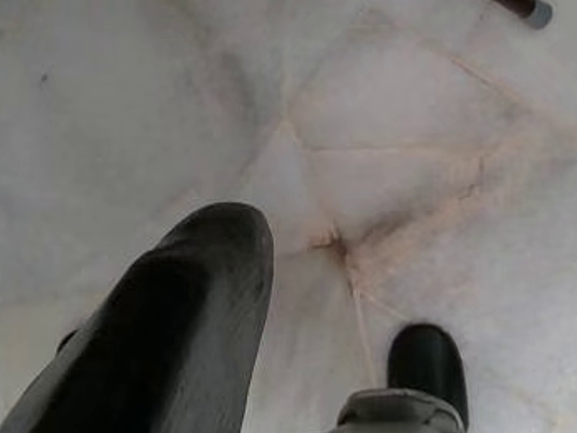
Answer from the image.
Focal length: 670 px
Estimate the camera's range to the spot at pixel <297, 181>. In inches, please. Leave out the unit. 26.8
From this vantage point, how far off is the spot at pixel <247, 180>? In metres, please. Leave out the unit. 0.693
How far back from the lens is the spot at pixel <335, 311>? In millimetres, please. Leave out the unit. 658
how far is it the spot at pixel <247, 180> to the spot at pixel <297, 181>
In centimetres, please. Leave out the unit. 5.2
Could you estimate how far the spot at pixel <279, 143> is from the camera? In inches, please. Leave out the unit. 27.2
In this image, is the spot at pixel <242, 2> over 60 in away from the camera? nope
